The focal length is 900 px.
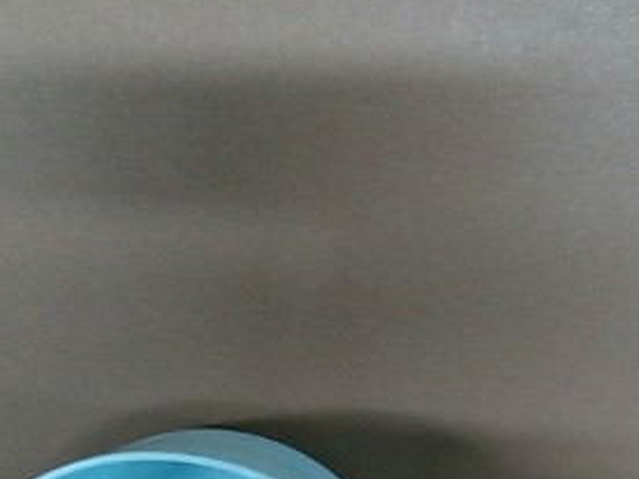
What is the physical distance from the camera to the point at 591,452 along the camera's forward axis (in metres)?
0.23

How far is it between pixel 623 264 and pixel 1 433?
17.4 centimetres

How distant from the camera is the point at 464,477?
0.761 ft

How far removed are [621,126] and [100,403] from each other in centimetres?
15.3

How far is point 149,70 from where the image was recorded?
0.23m

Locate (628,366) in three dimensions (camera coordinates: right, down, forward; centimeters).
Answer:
(7.9, 3.2, 22.1)

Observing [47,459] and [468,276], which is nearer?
[468,276]

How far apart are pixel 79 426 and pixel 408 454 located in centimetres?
9.0

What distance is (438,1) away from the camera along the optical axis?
0.712 ft

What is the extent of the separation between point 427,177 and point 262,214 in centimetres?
4.2

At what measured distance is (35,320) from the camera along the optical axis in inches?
9.63

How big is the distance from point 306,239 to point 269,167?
0.79 inches

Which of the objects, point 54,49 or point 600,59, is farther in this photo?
point 54,49

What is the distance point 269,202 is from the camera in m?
0.23

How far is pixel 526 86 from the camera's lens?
8.52 inches

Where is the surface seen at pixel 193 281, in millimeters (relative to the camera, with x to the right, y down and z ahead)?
(-32, 11, 236)

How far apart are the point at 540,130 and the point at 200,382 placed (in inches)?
4.30

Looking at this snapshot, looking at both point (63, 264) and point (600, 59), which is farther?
point (63, 264)

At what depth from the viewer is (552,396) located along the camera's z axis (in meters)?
0.23

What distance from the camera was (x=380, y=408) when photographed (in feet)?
0.76

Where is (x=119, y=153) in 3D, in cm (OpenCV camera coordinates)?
(-5.0, -2.1, 23.5)
